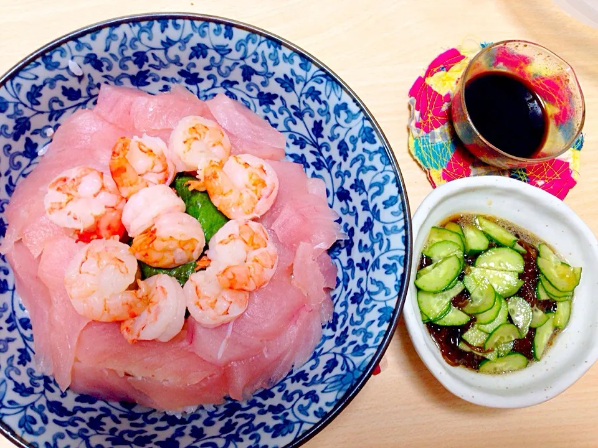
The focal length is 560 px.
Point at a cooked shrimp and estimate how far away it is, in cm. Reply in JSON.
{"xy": [85, 203], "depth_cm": 28.2}
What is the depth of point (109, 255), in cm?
27.3
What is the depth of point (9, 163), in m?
0.30
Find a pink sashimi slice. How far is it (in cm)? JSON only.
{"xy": [61, 307], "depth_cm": 28.9}
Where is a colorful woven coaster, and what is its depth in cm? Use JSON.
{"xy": [447, 144], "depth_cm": 34.5}
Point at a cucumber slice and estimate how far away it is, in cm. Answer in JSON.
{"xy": [504, 364], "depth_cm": 31.7}
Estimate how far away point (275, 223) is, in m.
0.31
